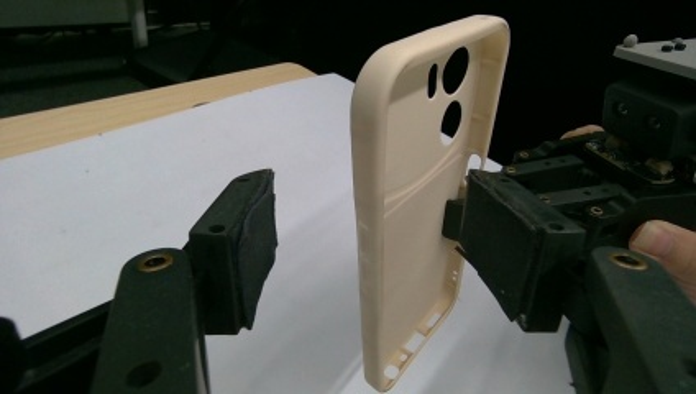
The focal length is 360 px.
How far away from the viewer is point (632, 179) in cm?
18.0

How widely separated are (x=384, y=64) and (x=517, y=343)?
0.30m

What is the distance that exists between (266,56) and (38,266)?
104.4 cm

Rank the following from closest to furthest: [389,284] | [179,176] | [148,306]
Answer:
[148,306] → [389,284] → [179,176]

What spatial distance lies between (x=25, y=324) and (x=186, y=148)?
21.2 centimetres

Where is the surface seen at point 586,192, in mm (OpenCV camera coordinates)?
(120, -2, 177)

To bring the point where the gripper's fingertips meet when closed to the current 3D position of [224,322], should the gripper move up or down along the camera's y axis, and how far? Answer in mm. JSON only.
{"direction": "down", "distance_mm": 26}

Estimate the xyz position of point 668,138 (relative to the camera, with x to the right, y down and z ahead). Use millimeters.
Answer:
(150, -27, 165)

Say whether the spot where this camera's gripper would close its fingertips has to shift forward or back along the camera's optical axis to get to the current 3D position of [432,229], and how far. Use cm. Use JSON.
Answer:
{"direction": "forward", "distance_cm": 5.9}

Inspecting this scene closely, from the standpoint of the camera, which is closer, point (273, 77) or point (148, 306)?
point (148, 306)

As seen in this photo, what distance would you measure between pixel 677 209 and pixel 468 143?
105 mm

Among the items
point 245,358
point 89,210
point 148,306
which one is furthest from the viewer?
point 89,210

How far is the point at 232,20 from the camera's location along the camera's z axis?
76.5 centimetres

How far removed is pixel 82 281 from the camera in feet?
0.82

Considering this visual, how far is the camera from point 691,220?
173mm

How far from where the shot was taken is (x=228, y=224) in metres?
0.08

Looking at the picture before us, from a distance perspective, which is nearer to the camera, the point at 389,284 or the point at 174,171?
the point at 389,284

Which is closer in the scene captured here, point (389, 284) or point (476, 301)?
point (389, 284)

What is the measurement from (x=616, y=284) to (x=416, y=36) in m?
0.08

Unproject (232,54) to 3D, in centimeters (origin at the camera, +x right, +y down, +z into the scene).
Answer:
(-35.1, -43.3, 108.2)

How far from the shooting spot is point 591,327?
0.07 meters

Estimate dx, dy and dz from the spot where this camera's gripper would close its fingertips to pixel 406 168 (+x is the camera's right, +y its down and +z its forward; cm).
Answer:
(1.2, -1.3, 2.2)

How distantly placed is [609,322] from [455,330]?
25.7 centimetres

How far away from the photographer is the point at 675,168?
17.6 centimetres

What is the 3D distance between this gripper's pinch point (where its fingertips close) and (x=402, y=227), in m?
0.04

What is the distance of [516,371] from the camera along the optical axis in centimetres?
28.2

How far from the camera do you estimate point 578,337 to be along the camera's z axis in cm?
7.1
